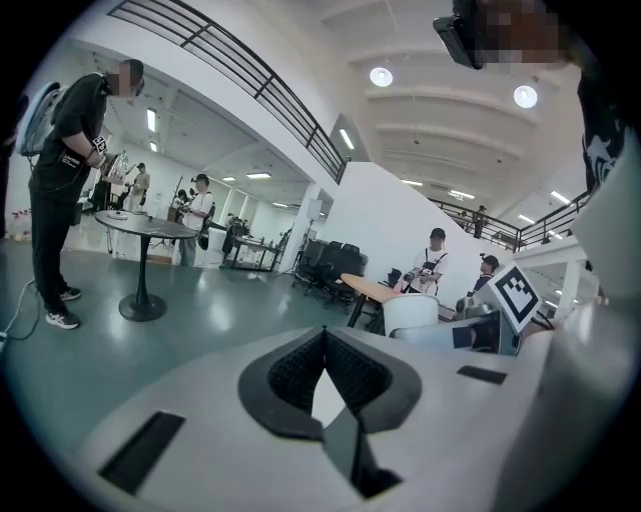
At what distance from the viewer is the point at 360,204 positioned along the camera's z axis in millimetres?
3668

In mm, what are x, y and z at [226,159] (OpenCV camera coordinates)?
(-2845, -2893, 3669)

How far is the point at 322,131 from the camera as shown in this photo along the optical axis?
3033 millimetres

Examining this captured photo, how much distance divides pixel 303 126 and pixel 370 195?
2224 millimetres

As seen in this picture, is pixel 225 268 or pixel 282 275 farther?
pixel 282 275

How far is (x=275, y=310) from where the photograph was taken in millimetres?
1770

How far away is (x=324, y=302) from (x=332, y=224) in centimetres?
219.3

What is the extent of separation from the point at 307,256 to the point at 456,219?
4.780 m

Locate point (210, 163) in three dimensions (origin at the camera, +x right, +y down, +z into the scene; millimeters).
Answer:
(-3877, -3228, 4121)

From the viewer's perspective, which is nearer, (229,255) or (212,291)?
(212,291)

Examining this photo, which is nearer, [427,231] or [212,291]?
[212,291]

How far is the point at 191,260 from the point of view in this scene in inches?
79.86

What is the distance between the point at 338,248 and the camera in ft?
9.831

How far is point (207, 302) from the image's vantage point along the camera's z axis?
132.1 cm

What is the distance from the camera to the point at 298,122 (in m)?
2.479

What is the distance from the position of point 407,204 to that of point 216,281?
3956 mm

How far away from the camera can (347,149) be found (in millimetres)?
5365
